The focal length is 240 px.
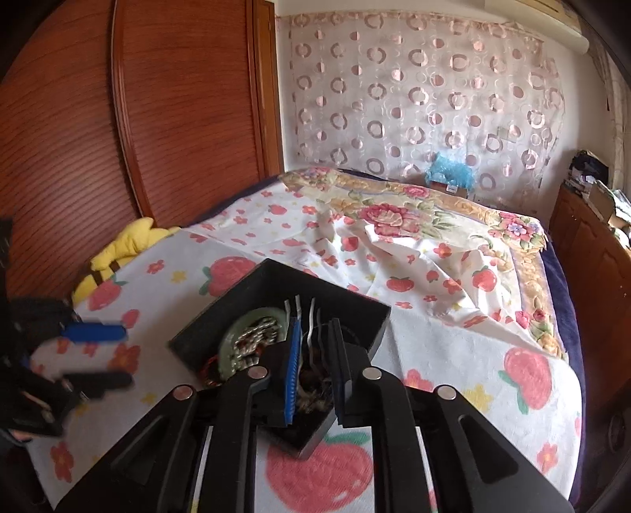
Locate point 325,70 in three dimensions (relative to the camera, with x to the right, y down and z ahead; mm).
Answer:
(90, -1563, 1473)

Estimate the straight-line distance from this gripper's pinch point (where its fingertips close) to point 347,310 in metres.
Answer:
0.074

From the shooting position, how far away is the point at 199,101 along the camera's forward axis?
73.0 cm

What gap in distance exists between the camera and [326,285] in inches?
7.85

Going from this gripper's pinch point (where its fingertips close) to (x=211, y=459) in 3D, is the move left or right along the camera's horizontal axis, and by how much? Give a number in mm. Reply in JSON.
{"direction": "left", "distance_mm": 26}

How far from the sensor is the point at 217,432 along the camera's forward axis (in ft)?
0.165

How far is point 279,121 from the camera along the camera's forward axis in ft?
6.272

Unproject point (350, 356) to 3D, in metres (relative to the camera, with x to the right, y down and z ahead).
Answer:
(0.014, 0.035, 0.090)

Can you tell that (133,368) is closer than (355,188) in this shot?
Yes

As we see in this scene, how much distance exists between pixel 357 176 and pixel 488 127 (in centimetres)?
113.0

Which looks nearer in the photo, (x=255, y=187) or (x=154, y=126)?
(x=154, y=126)

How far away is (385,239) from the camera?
0.772m

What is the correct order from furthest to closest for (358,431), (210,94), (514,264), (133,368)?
1. (210,94)
2. (514,264)
3. (133,368)
4. (358,431)

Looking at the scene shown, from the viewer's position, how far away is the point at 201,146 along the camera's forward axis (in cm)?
84.3

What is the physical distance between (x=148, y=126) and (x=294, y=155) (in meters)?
1.644

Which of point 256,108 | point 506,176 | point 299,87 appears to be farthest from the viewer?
point 299,87

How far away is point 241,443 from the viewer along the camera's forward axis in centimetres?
4.8

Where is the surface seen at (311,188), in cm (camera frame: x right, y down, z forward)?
(-1.3, -37.9, 113.6)

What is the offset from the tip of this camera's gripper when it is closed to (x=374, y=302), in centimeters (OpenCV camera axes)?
(4.5, -0.9, 5.2)

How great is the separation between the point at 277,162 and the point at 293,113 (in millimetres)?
490

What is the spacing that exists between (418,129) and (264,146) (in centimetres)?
115.4

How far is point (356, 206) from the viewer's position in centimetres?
103.5

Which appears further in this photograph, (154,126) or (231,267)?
(154,126)

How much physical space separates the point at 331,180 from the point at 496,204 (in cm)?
131.0

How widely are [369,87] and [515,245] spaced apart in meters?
1.487

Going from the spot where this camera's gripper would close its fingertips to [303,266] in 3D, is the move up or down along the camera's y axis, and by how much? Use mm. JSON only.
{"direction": "up", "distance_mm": 36}

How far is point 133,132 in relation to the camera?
1.805 feet
